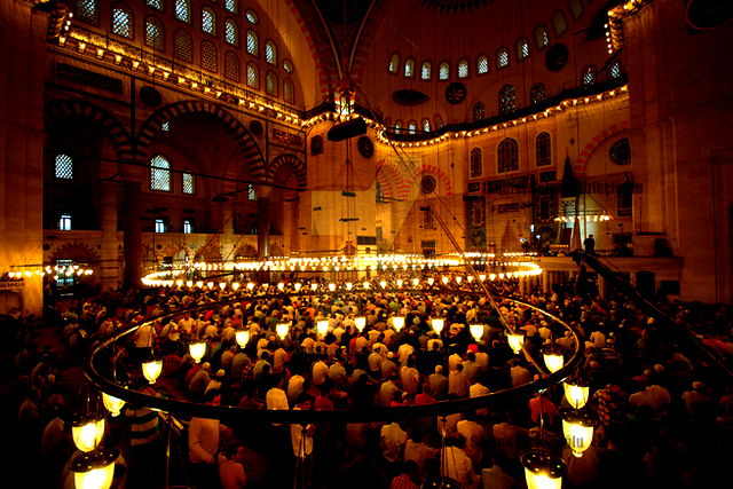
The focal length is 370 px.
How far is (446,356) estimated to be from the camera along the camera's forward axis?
6.04 m

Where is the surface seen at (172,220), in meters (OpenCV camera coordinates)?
(-10.80, -1.34, 20.39)

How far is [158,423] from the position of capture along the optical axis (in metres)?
4.11

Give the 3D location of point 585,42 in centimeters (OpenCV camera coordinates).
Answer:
(1110, -1020, 1855)

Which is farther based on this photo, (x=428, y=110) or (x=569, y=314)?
(x=428, y=110)

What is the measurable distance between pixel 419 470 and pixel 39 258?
12.0m

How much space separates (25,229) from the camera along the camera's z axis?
9961 millimetres

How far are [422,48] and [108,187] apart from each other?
758 inches

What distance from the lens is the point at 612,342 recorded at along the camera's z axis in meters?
5.72

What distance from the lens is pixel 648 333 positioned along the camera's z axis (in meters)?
6.23

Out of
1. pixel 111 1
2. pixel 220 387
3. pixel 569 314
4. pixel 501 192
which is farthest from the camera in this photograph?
pixel 501 192

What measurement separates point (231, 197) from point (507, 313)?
18288 mm

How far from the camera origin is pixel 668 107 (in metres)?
9.62

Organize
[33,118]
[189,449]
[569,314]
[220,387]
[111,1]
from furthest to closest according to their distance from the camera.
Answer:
[111,1]
[33,118]
[569,314]
[220,387]
[189,449]

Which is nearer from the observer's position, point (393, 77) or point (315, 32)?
point (315, 32)

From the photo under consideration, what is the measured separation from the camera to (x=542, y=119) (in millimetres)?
20203

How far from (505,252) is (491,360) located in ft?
53.7

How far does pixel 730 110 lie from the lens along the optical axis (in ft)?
28.6

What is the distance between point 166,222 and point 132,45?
8.98m

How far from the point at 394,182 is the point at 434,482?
23.7 meters

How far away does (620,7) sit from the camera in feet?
34.8

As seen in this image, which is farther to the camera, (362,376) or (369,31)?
(369,31)

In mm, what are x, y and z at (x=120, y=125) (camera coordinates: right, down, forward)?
(-9267, -4493, 13828)
